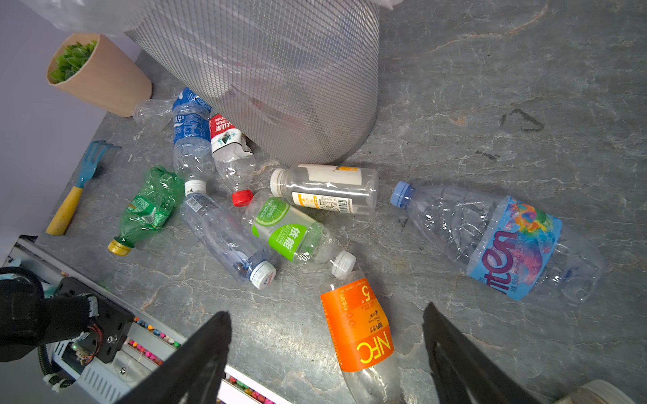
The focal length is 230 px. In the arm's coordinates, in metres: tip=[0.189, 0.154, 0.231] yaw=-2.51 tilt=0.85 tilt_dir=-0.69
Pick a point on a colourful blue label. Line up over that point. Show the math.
Colourful blue label: pixel (511, 263)
Going straight down, the gripper lands at: (367, 297)
Offset right in the picture ≈ 0.145 m
Offset up in the picture ≈ 0.030 m
Picture right, in the arm's axes = (cos(yaw), sin(yaw)) = (cos(-2.51), sin(-2.51)) = (-0.807, -0.590)
Picture up, in the arm's axes = (-sin(yaw), cos(yaw)) = (0.590, -0.807)
Move = offset right · picture right + offset up · picture up = 0.145 · (-0.807, -0.590) + 0.030 · (0.590, -0.807) = (-0.099, -0.110) m
Goal = tip + move = (0.189, 0.154) + (-0.099, -0.110) = (0.090, 0.044) m
Distance to move = √((-0.099)² + (-0.110)²) = 0.148 m
Lined up before moving (within 0.02 m)? 0.148 ≥ 0.02, so no
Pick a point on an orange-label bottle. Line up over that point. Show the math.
Orange-label bottle: pixel (358, 323)
Going straight down, the gripper lands at: (367, 297)
Offset right in the picture ≈ -0.010 m
Offset up in the picture ≈ -0.024 m
Picture right, in the arm's axes = (cos(yaw), sin(yaw)) = (cos(-2.51), sin(-2.51)) = (-0.807, -0.590)
Picture up, in the arm's axes = (-sin(yaw), cos(yaw)) = (0.590, -0.807)
Move = offset right · picture right + offset up · picture up = -0.010 · (-0.807, -0.590) + (-0.024) · (0.590, -0.807) = (-0.006, 0.025) m
Goal = tip + move = (0.189, 0.154) + (-0.006, 0.025) = (0.183, 0.179) m
Distance to move = √((-0.006)² + 0.025²) = 0.026 m
Lined up before moving (within 0.02 m)? 0.026 ≥ 0.02, so no
